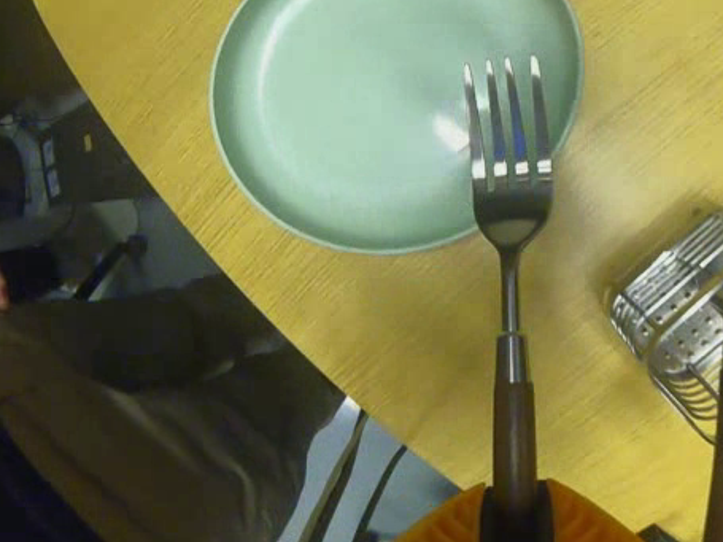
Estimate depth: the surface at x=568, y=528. 10.1cm
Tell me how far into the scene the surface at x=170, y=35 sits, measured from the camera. 32.5cm
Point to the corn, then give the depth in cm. I'd need a view that shows the corn, and this one doesn't.
